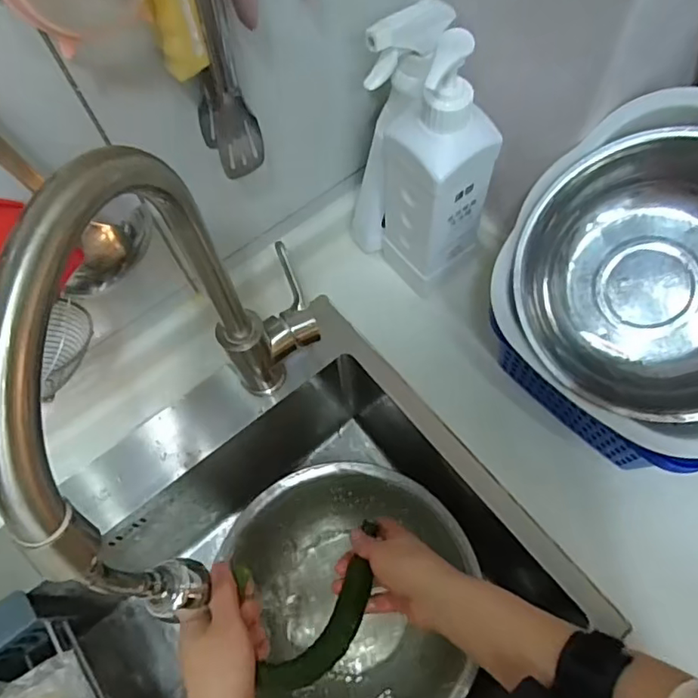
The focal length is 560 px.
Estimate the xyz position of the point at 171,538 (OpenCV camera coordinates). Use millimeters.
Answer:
(-214, 228, 672)

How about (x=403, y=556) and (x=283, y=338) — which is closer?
(x=403, y=556)

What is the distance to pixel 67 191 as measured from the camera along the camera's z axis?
0.239 meters

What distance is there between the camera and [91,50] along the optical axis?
35.7 centimetres

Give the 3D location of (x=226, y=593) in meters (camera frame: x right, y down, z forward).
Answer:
(-0.094, 0.187, 0.427)

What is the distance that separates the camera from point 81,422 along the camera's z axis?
59.9cm

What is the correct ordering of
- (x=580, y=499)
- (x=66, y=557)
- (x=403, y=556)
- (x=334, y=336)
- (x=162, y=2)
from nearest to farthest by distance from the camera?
(x=66, y=557) < (x=162, y=2) < (x=403, y=556) < (x=580, y=499) < (x=334, y=336)

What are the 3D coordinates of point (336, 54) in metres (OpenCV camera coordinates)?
(-0.011, -0.260, 0.496)

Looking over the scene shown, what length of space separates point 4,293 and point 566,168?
40.5 centimetres

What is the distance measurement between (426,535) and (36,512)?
1.532 feet

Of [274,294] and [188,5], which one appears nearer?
[188,5]

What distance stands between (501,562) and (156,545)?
0.392 meters

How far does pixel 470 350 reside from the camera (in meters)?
0.628

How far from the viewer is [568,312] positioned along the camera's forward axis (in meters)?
0.504

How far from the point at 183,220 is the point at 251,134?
12.1 cm

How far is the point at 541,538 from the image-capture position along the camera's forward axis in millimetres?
526

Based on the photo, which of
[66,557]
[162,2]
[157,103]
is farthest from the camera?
[157,103]

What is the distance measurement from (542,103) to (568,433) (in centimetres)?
30.5

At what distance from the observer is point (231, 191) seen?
52.6 centimetres

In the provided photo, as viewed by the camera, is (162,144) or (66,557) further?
(162,144)

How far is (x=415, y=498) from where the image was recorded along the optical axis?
632 mm

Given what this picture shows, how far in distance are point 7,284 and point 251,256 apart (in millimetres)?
392

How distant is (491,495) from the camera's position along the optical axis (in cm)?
53.9
